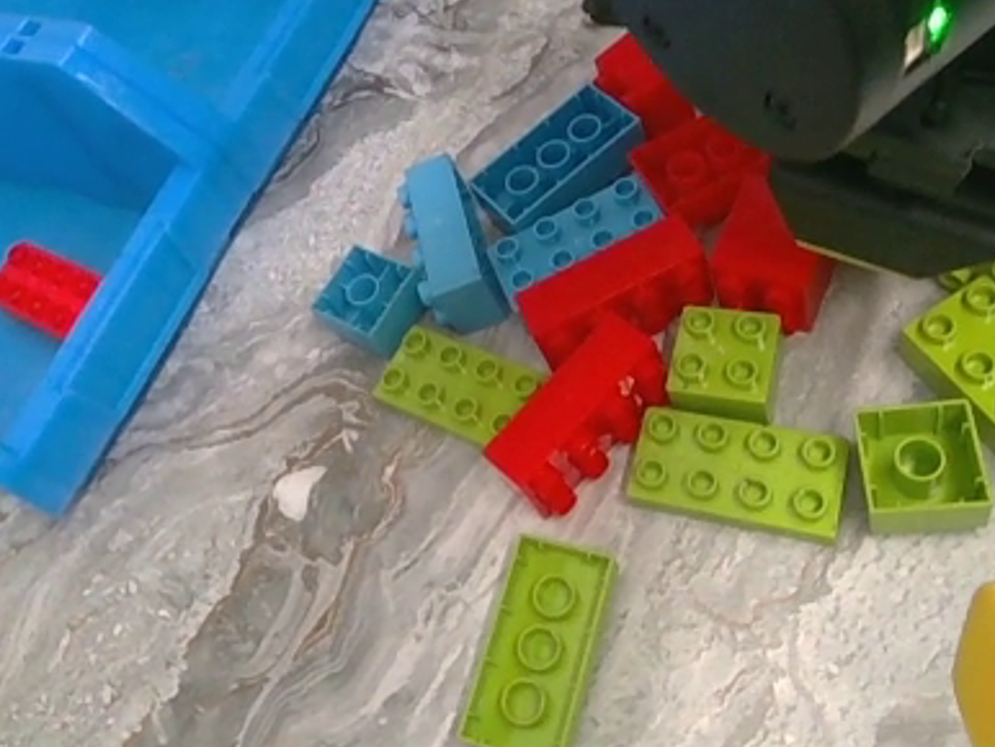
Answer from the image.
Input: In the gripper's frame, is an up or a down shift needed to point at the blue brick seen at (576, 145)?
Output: down
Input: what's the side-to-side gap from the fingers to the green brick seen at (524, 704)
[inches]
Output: right by 0.9 inches
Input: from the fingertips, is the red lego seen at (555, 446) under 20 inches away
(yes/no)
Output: yes
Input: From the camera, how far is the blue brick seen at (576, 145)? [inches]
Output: approximately 15.4 inches
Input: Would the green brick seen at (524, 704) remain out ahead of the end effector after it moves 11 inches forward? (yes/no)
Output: no
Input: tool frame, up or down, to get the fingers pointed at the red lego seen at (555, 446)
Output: down
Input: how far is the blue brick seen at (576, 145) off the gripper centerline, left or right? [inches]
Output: right by 1.9 inches
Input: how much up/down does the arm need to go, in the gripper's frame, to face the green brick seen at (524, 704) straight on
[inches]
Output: down by 6.9 inches
